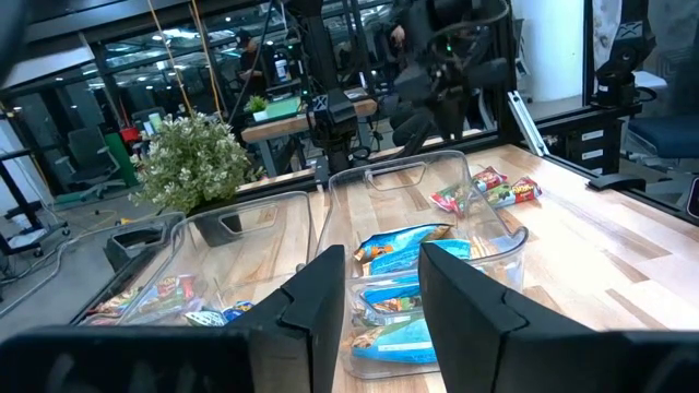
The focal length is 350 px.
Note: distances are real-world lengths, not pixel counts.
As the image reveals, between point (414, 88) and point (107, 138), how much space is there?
406.6 centimetres

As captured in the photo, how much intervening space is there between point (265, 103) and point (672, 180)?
2163 millimetres

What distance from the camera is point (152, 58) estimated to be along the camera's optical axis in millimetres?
3434

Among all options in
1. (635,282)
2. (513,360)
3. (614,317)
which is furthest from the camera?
(635,282)

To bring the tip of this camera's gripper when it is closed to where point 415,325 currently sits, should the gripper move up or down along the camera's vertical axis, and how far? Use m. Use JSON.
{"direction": "down", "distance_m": 0.086}

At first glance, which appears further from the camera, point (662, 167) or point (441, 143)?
point (662, 167)

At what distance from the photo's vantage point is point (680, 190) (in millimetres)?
1601

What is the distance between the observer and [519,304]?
67 mm

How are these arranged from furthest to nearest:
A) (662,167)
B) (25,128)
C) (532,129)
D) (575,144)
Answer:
(25,128), (662,167), (575,144), (532,129)

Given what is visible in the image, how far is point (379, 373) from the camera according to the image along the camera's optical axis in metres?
0.288

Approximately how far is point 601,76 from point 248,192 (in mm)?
796

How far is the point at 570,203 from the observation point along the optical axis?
470 millimetres

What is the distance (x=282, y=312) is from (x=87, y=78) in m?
4.424

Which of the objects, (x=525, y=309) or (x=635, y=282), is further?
(x=635, y=282)

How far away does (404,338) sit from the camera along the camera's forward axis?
0.956ft

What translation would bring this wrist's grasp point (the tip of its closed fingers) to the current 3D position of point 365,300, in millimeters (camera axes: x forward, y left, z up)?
(233, -2, -78)

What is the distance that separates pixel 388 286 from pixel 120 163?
4.120 meters

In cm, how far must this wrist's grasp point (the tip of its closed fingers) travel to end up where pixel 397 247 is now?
32.3

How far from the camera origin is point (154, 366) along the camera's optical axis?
0.035 meters

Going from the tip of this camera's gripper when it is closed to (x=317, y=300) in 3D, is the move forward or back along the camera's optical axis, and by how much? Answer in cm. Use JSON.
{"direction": "back", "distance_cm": 4.0}

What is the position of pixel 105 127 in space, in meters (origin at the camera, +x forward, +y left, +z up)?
(3.559, 2.511, 0.742)

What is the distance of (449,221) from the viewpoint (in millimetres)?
505

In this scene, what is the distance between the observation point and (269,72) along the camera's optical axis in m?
3.188

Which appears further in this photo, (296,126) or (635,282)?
(296,126)

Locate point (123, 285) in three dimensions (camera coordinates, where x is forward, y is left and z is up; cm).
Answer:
(54.5, 35.5, -13.3)

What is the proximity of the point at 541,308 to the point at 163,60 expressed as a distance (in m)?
4.110

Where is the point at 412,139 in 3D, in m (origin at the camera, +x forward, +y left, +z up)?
(0.743, -0.126, 0.128)
